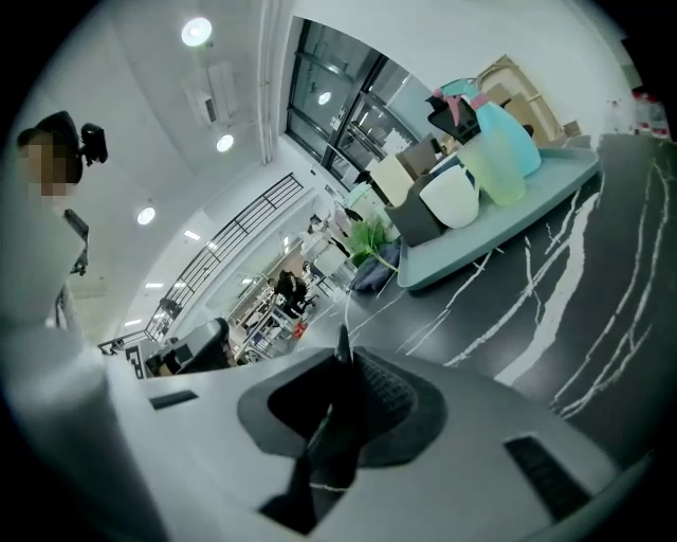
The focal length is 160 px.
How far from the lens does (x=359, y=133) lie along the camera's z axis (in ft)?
9.73

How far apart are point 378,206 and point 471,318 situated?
37.0cm

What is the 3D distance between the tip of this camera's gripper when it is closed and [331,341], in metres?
0.21

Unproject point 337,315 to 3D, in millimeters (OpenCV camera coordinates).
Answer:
(-14, 110, 368)

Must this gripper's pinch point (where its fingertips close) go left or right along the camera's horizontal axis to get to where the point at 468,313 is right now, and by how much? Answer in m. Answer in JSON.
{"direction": "right", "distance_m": 0.123}

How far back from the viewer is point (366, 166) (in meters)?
3.59

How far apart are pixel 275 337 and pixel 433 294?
4.21 meters

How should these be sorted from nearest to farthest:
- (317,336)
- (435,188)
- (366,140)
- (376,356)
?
(376,356) → (435,188) → (317,336) → (366,140)

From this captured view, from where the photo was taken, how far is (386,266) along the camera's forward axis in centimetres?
32.5

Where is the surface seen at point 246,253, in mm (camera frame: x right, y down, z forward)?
(-2697, -439, 4046)

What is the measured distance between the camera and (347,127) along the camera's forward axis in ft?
9.72

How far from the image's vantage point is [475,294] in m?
0.13

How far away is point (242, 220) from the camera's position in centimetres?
416.6

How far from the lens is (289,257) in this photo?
4.85m

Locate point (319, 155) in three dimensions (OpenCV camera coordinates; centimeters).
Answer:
(-70.2, -336.2, 409.7)

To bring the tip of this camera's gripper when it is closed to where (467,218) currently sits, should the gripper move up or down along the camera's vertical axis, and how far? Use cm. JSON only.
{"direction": "up", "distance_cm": 13.3}

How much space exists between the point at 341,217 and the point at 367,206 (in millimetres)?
3991

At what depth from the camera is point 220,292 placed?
149.51 inches

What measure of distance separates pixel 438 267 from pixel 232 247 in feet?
16.50

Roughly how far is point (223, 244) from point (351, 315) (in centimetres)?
497.0

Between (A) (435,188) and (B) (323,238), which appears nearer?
(A) (435,188)

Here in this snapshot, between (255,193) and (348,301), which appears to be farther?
(255,193)

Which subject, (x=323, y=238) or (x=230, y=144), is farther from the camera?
(x=230, y=144)

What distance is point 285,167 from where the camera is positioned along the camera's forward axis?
4.70 meters

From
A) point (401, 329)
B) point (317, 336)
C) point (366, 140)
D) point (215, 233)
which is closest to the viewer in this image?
point (401, 329)

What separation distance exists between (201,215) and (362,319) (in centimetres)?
561.5

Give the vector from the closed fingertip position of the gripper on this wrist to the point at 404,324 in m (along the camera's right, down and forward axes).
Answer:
(0.082, 0.015, 0.079)
